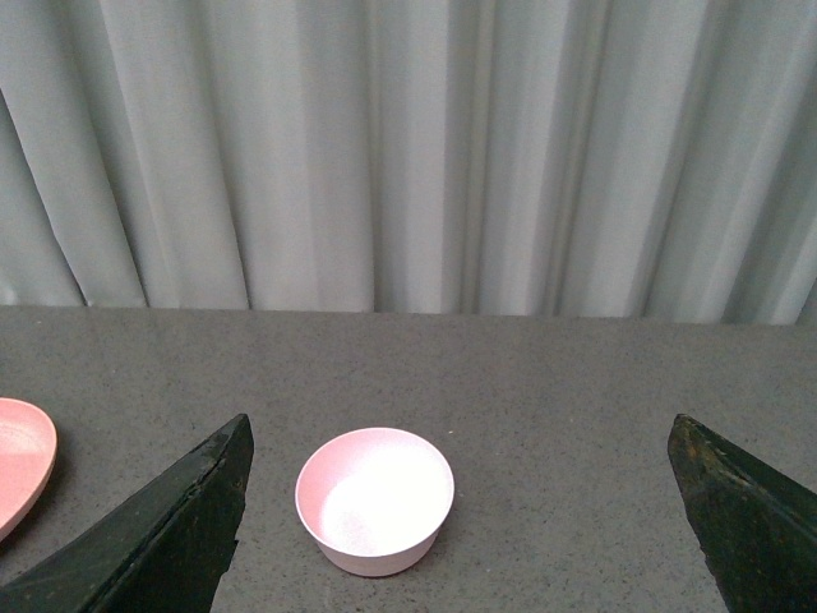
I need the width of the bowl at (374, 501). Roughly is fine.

I'd put it at 12 centimetres.

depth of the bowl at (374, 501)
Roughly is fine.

It's about 43 centimetres away.

